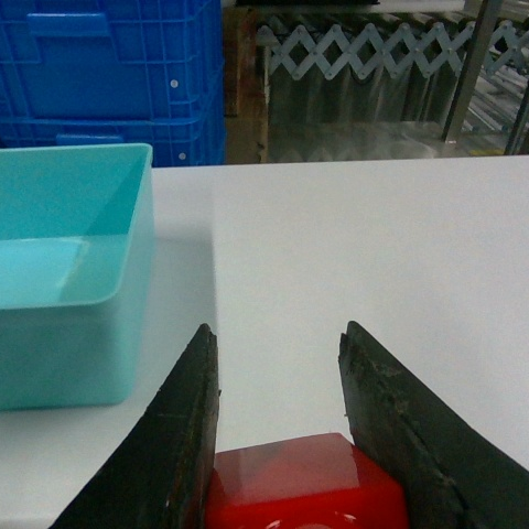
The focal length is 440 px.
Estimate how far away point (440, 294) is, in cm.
40.9
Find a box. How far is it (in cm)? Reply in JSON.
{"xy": [20, 248], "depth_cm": 46.2}
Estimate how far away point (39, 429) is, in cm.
29.8
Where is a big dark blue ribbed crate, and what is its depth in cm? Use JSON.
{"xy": [72, 60], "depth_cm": 59.4}
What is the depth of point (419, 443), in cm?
6.8
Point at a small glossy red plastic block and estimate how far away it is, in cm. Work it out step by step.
Location: (314, 482)
Edge pixels: (211, 481), (395, 481)
Size in the image = 395 − 211 = 184 px
Physical size ≈ 3.0 cm
Distance = focal length × physical size ÷ size in the image = 440 × 3.0 ÷ 184 = 7.2 cm
